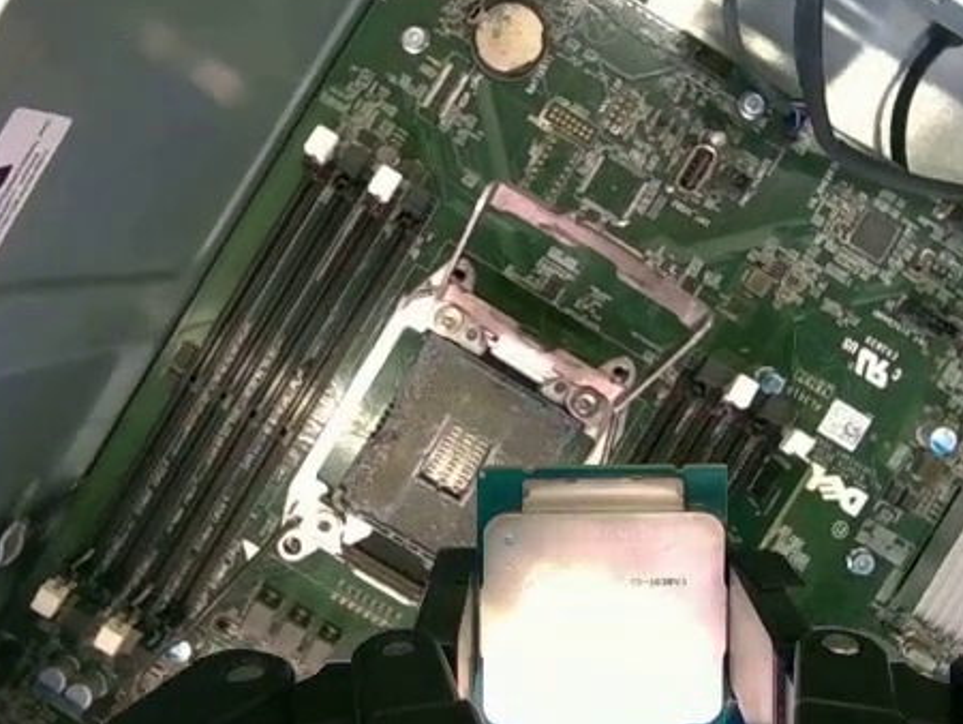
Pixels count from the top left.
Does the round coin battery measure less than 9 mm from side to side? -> No.
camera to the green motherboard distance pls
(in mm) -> Looks like 256 mm.
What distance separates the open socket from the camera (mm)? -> Approximately 250 mm.
